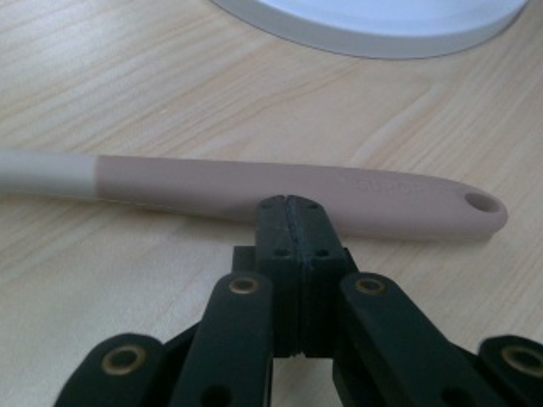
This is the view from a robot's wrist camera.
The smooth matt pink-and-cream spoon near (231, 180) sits 4 inches from the camera.
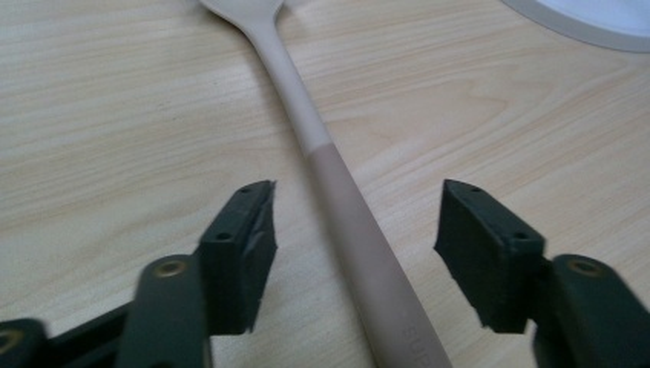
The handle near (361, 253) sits 5 inches from the camera.
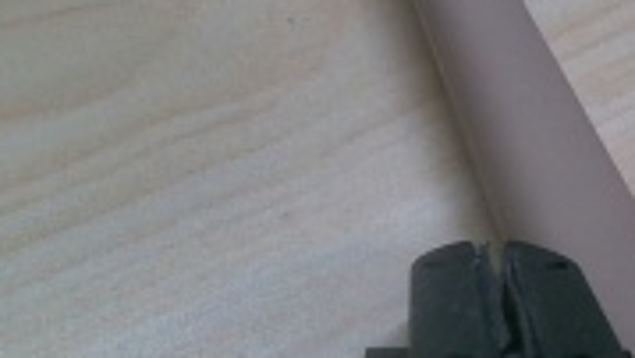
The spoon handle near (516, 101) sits 4 inches from the camera.
